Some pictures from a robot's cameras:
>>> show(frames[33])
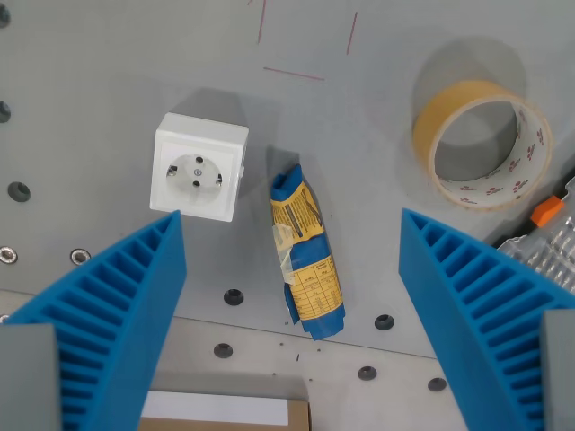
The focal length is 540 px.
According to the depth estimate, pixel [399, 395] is 21.2 inches from the camera.
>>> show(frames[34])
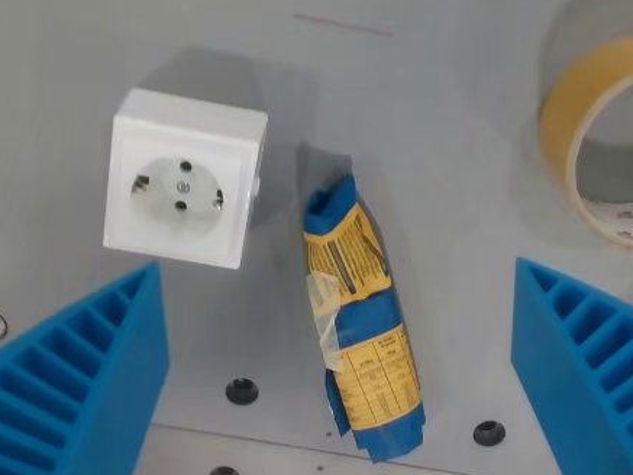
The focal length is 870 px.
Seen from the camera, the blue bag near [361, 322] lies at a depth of 16.8 inches.
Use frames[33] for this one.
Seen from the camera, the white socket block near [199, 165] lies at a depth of 15.7 inches.
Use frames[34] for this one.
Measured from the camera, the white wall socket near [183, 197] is 15.6 inches away.
